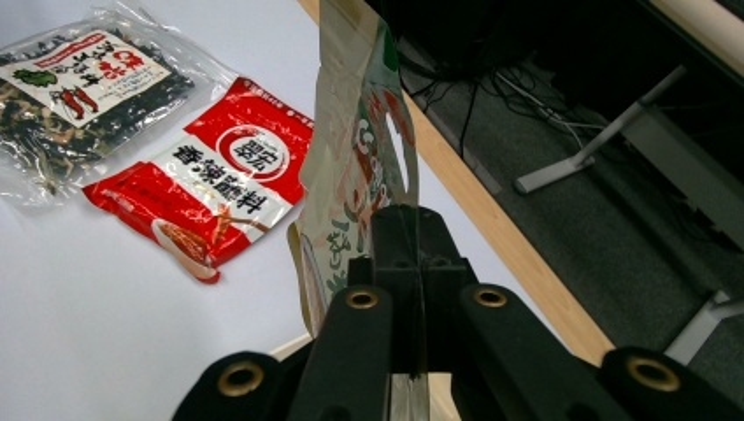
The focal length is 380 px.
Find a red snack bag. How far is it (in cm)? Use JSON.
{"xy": [202, 199], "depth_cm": 37.5}
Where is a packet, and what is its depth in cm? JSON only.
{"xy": [104, 74], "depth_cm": 40.3}
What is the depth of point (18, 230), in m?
0.323
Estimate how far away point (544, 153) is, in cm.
169.5
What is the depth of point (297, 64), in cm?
53.5
